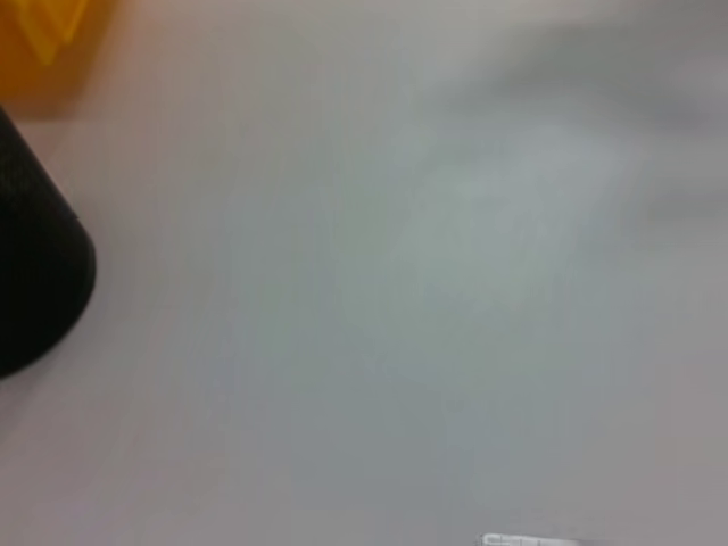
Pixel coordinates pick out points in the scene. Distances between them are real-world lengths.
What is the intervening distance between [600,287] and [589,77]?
104mm

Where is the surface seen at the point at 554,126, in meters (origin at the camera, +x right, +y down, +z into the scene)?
(0.081, -0.061, 0.283)

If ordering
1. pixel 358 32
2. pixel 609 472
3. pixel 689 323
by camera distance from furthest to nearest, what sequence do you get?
pixel 358 32 → pixel 689 323 → pixel 609 472

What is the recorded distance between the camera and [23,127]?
304 millimetres

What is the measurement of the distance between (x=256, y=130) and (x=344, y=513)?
164 mm

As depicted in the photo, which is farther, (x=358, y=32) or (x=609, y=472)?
(x=358, y=32)

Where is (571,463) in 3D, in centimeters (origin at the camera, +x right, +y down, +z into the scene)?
(6.5, 5.7, 21.1)

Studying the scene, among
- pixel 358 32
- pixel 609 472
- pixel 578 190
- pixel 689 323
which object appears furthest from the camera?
pixel 358 32

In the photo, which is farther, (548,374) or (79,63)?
(79,63)

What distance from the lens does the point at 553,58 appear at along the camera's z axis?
0.999 feet

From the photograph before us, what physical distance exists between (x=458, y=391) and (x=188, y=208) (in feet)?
0.422

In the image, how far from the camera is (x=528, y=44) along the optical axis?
0.310 metres

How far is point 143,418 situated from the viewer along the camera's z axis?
228mm

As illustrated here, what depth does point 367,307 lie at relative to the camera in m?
0.244

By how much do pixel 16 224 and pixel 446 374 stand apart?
0.143m

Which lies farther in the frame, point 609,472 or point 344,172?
point 344,172

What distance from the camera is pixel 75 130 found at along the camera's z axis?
0.990 feet

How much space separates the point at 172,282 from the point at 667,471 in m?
0.176

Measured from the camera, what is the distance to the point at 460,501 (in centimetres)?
20.7

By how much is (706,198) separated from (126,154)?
230 mm

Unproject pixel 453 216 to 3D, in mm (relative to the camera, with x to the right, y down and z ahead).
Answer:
(37, -22, 263)

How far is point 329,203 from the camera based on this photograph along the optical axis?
0.888 ft

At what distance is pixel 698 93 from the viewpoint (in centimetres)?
28.7
